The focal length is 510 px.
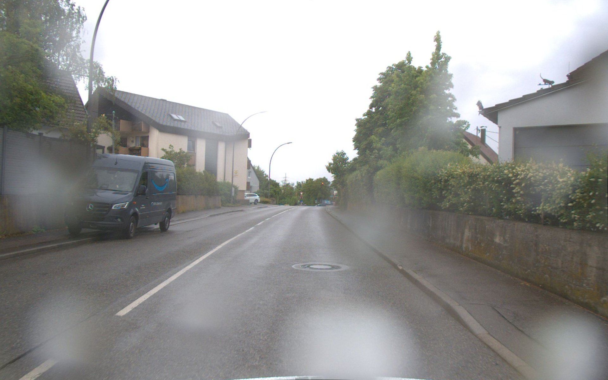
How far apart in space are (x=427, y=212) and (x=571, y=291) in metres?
8.45

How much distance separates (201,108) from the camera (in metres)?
64.6

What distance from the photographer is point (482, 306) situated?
6351mm

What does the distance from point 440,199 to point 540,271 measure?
6643mm

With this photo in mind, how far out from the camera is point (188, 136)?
56.5 m

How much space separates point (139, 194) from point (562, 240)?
12959 millimetres

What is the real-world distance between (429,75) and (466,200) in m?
10.0

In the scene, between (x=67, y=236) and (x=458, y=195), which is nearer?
(x=458, y=195)

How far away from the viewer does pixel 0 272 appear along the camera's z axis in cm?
951

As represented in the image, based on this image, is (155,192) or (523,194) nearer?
(523,194)

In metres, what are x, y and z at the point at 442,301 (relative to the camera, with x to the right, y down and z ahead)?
(1.82, 1.48, 6.97)

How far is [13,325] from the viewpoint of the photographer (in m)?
5.67

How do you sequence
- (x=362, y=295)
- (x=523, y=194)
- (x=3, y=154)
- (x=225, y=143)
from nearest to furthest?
(x=362, y=295) < (x=523, y=194) < (x=3, y=154) < (x=225, y=143)

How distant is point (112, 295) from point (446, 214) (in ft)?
28.9

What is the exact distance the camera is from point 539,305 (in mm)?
6520

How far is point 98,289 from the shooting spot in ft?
25.8

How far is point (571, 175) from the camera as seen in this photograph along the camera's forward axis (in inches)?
290

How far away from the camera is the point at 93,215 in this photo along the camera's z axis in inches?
603

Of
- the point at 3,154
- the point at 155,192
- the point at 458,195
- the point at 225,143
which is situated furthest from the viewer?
the point at 225,143

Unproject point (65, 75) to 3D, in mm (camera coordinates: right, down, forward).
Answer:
(-13207, -5742, 27676)

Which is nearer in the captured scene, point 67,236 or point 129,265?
point 129,265

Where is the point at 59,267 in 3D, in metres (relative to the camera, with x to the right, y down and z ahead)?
(-4.89, 1.51, 10.03)

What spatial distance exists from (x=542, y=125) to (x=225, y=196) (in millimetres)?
44395
